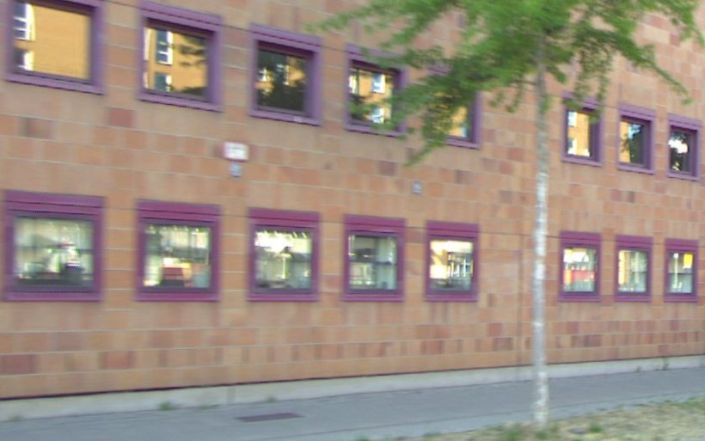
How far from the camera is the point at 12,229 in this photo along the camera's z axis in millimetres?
8854

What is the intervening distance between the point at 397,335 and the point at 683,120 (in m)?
6.47

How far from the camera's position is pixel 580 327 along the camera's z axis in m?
12.4

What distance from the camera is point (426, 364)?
11.0 metres

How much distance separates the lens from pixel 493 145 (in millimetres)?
11717

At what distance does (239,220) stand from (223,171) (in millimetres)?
532

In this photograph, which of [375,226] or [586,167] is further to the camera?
[586,167]

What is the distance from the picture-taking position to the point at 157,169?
31.1ft

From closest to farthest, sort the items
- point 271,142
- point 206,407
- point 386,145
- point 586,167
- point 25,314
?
point 25,314 → point 206,407 → point 271,142 → point 386,145 → point 586,167

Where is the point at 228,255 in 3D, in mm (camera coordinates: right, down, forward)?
(-1328, 389, 9812)

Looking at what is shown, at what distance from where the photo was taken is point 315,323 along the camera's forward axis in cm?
1031

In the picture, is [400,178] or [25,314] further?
[400,178]

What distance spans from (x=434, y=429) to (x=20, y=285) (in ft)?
13.7

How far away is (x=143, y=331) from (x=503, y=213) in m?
5.00

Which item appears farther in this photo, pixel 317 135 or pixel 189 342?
pixel 317 135

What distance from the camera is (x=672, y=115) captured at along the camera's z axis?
13.6 m

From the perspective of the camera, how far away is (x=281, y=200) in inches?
400

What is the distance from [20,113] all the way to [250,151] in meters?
2.27

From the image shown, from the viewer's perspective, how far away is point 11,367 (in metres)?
8.75

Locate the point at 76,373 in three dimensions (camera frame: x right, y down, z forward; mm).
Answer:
(-2688, 1486, 9012)

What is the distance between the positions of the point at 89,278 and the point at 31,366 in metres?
0.98

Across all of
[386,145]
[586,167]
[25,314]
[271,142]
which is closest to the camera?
[25,314]

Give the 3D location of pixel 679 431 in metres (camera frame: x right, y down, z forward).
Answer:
(3.34, 2.08, 8.23)
